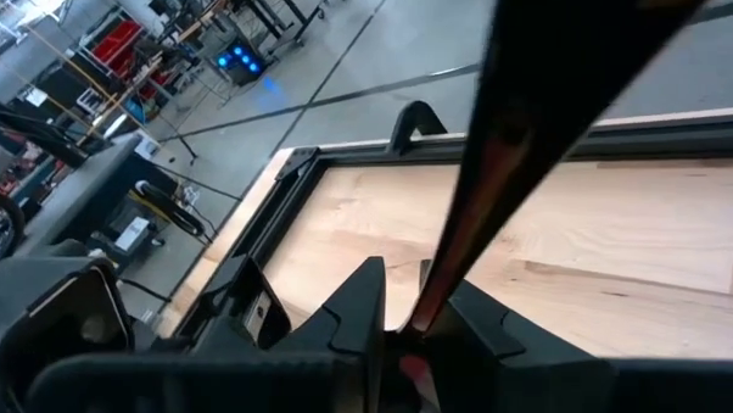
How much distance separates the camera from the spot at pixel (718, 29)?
Looking through the camera, the spot at pixel (718, 29) is about 141.9 centimeters away.
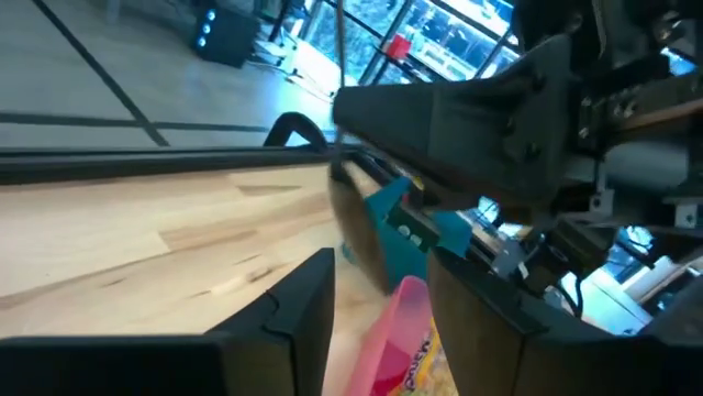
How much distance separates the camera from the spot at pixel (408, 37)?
Looking through the camera, the spot at pixel (408, 37) is about 436.8 centimeters away.
